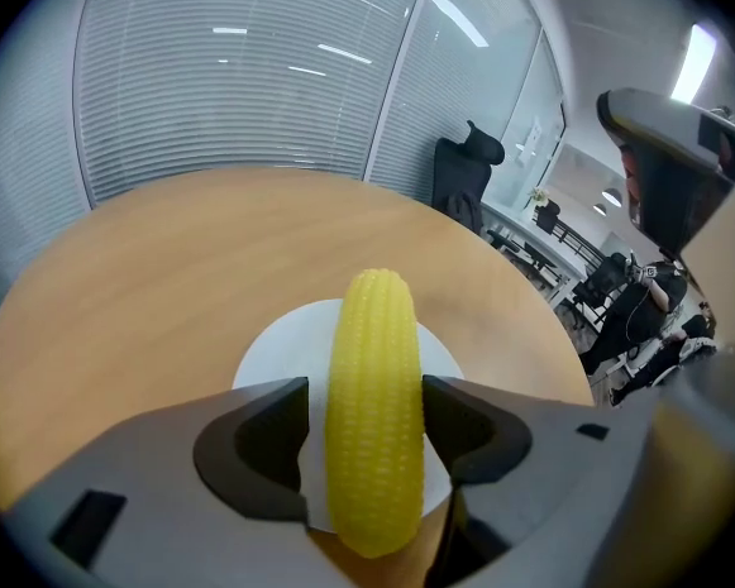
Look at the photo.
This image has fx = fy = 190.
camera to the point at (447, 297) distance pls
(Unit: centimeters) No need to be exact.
about 24 cm
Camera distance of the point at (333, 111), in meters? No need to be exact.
about 0.52 m
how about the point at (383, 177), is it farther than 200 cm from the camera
no
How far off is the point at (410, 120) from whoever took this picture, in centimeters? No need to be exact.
about 67 cm
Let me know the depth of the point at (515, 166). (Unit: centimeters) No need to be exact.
about 138 cm
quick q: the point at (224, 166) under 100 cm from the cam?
yes
